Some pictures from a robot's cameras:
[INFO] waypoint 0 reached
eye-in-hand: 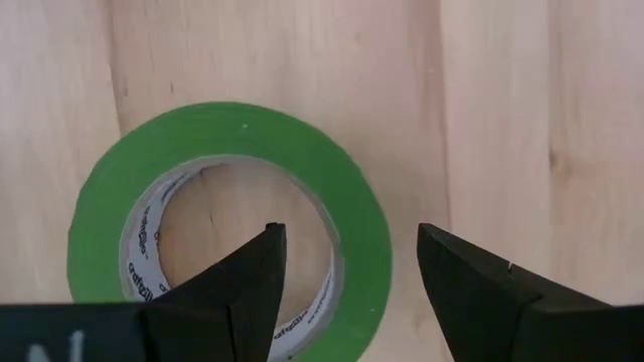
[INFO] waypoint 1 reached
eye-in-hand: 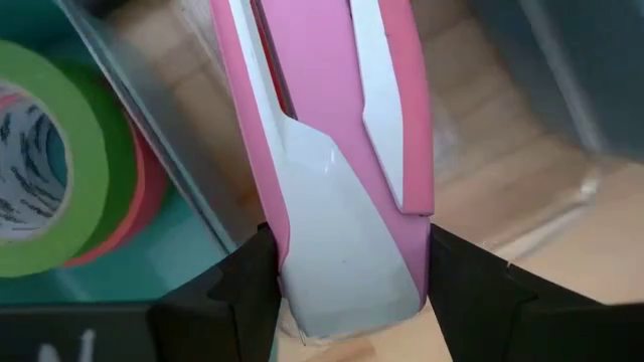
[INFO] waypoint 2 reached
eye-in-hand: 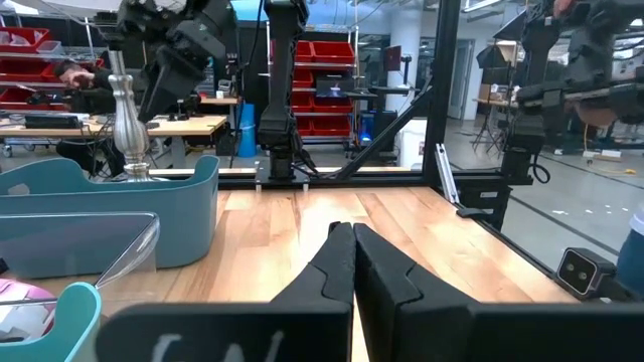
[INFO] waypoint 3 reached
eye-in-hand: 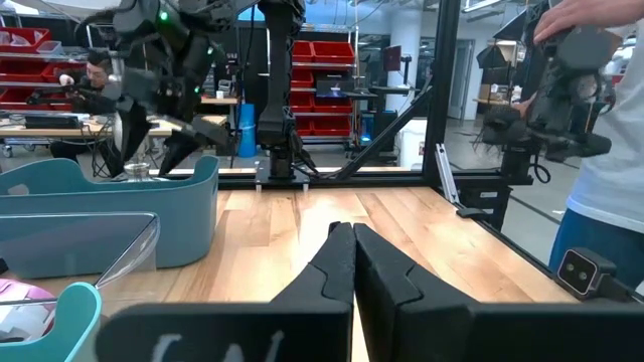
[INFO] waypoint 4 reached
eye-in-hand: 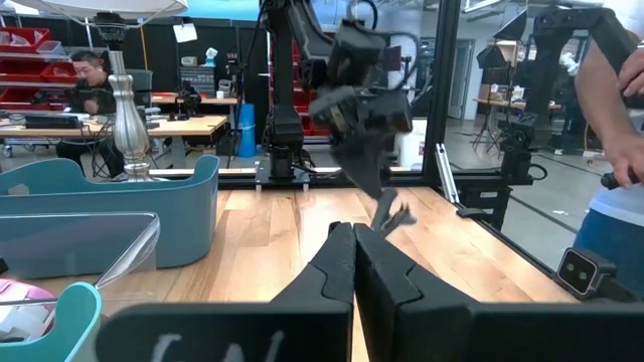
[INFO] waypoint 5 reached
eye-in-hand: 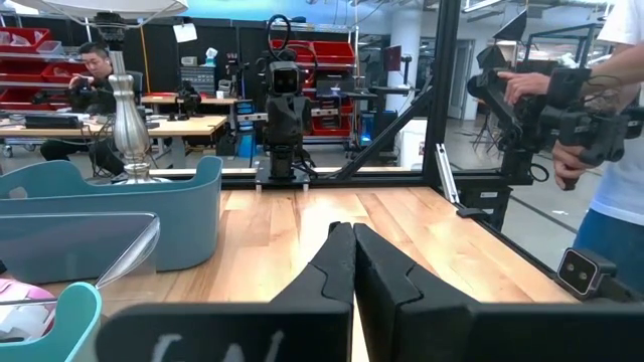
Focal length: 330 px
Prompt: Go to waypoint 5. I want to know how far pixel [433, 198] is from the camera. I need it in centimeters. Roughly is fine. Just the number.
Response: 72

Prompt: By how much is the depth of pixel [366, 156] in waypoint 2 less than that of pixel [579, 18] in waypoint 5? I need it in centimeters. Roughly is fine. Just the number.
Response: 341

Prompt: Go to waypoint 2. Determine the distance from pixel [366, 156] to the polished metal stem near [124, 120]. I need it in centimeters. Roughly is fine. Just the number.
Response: 51

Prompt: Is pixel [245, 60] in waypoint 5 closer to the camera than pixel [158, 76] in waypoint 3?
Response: Nope.

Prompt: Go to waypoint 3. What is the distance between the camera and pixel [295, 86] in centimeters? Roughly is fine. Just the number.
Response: 445

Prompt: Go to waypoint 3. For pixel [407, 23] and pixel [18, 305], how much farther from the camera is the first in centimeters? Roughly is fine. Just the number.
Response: 407

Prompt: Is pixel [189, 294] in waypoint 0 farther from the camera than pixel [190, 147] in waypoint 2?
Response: Nope.

